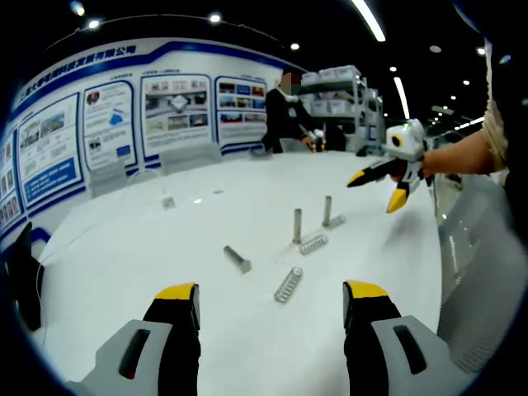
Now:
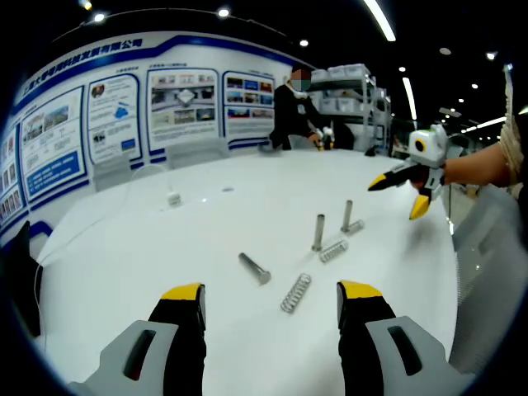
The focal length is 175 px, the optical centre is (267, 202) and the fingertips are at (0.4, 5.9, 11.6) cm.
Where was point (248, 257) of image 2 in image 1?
[233, 250]
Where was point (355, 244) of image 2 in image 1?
[335, 238]
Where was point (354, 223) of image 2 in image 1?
[335, 218]
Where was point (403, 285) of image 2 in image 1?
[384, 276]
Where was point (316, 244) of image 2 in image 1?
[296, 238]
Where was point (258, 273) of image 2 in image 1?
[240, 263]
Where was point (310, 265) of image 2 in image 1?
[290, 257]
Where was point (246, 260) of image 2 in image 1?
[231, 252]
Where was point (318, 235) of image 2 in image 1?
[297, 229]
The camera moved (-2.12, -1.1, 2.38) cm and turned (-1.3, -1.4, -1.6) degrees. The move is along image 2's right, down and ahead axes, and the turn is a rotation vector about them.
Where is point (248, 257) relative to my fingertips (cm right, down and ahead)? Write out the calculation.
Same point in image 1: (233, 250)
Lens distortion: too large to triangulate
Estimated depth ~ 22.6 cm
Right of the camera ~ -2.5 cm
Down from the camera ~ 7.4 cm
From the fingertips = (right, down, depth) - fingertips = (-2.5, 7.4, 22.6) - (0.4, 5.9, 11.6) = (-2.9, 1.5, 11.0) cm
Between the fingers? no
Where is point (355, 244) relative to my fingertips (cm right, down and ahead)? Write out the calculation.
Same point in image 1: (335, 238)
Lens distortion: too large to triangulate
Estimated depth ~ 25.7 cm
Right of the camera ~ 14.4 cm
Down from the camera ~ 6.9 cm
From the fingertips = (right, down, depth) - fingertips = (14.4, 6.9, 25.7) - (0.4, 5.9, 11.6) = (14.0, 1.0, 14.1) cm
Between the fingers? no
